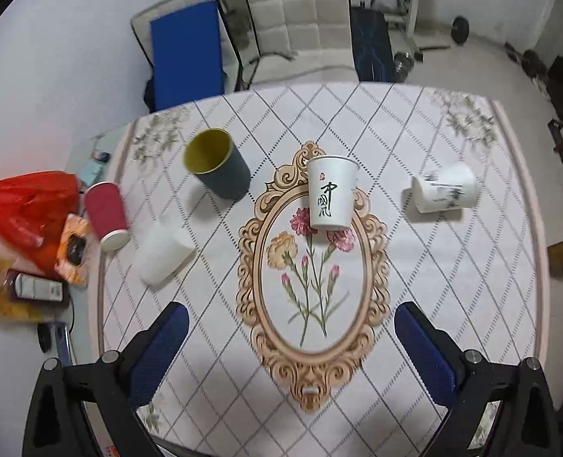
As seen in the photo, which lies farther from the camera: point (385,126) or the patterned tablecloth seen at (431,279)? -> Point (385,126)
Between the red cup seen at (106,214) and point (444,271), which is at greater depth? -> The red cup seen at (106,214)
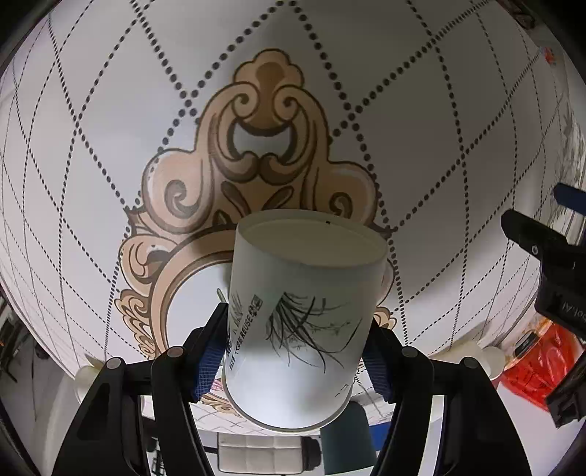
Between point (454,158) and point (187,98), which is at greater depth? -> Point (454,158)
